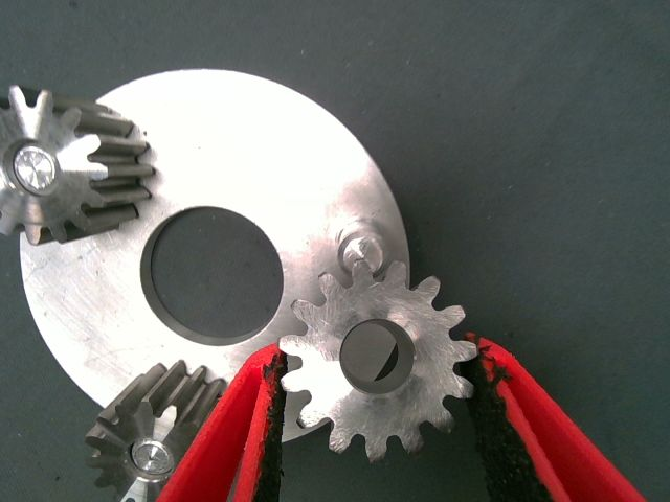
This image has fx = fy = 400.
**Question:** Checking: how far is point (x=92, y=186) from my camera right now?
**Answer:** 10.8 centimeters

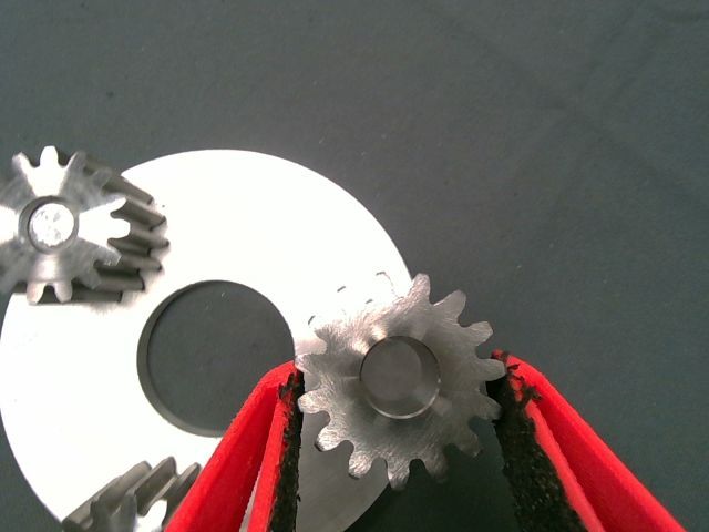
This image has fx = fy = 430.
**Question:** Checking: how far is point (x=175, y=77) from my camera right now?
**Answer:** 15.2 centimeters

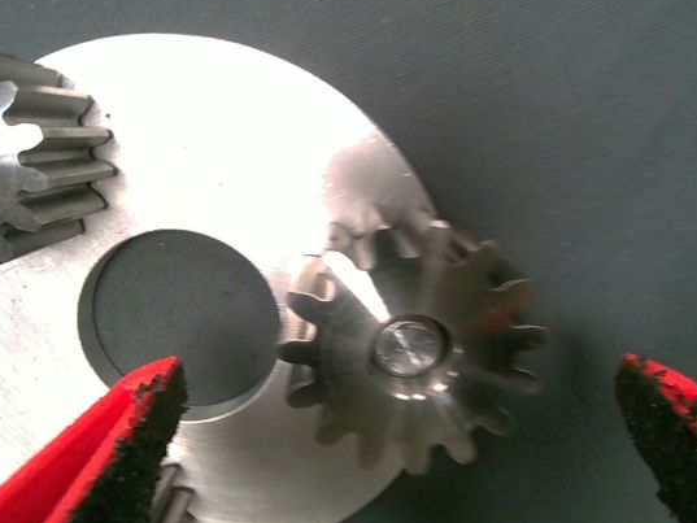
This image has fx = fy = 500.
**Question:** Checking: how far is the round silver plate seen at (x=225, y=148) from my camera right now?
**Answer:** 11.5 centimeters

